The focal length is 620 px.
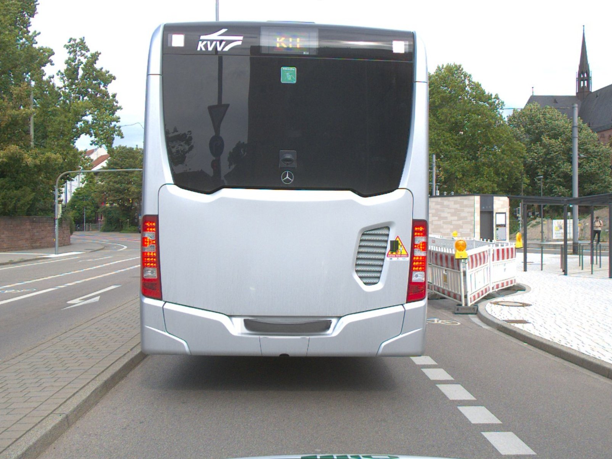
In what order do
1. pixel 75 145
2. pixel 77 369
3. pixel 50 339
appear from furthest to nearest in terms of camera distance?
pixel 75 145 > pixel 50 339 > pixel 77 369

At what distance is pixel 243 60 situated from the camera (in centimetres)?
511

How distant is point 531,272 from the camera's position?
1996 cm

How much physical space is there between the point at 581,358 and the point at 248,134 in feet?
15.5

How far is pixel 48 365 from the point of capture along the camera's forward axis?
6.27 meters

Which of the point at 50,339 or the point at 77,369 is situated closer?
the point at 77,369

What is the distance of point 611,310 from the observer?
11255mm

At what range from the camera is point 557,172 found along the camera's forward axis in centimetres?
7576

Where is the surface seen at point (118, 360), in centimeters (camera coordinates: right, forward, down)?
(-194, 644, 129)

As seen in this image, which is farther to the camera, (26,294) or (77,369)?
(26,294)

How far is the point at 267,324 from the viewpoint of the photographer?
5.22 metres

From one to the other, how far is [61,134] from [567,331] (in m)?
46.2

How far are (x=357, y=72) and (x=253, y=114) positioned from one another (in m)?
0.93

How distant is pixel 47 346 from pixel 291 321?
3722mm

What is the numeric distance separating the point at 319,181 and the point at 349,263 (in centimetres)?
78

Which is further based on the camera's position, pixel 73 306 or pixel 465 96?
pixel 465 96

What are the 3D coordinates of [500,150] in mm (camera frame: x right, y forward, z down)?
(24372, 76860, -9389)

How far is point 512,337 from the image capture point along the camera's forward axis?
8.64 meters

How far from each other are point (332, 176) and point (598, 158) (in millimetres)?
80590

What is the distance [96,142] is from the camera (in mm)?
45483

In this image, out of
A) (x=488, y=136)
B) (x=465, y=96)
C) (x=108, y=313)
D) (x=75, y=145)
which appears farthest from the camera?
(x=465, y=96)

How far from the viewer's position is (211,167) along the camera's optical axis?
16.9 ft

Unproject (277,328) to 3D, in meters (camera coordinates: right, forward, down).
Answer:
(-0.24, 5.20, 0.80)
